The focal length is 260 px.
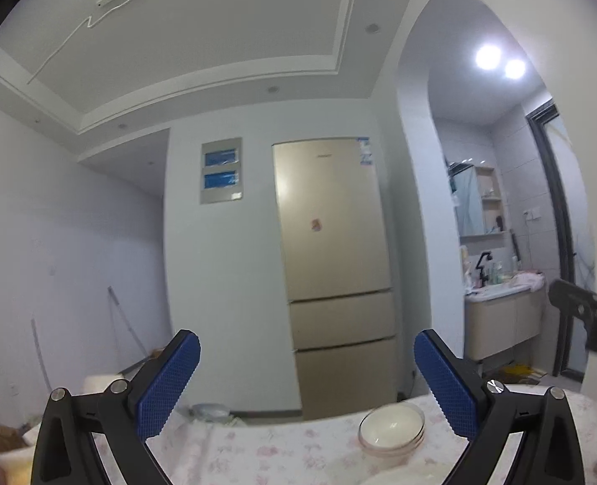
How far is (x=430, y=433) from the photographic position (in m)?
0.365

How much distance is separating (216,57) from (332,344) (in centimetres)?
200.6

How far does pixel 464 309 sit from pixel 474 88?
1.644 metres

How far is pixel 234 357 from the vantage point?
64.81 inches

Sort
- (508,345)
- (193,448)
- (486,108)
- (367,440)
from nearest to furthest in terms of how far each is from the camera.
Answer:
(367,440) → (193,448) → (508,345) → (486,108)

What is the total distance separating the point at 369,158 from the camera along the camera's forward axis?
1.264 meters

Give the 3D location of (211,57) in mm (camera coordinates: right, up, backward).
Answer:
(-638, 1342, -1427)

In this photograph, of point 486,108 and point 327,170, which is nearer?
point 327,170

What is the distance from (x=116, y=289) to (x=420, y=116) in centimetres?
342.2

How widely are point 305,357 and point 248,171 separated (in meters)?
1.308

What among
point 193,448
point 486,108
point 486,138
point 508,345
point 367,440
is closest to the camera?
point 367,440

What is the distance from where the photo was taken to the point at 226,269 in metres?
1.713

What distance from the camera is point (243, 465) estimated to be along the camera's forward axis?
1.132 feet

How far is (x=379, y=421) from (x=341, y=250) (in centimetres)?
89.0

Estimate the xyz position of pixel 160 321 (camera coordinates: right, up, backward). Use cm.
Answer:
(-202.8, -112.7, -324.2)

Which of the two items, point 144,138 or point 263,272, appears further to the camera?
point 144,138

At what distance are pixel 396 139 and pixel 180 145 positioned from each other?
163.0 cm

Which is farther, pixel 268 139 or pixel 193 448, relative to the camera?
pixel 268 139

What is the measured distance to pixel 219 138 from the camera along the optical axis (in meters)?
1.820

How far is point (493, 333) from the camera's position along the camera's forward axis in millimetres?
1201

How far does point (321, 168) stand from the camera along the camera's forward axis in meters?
1.256

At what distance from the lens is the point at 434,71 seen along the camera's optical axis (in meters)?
1.292

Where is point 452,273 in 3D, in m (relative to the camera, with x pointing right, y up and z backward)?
(0.867, -0.166, -1.258)
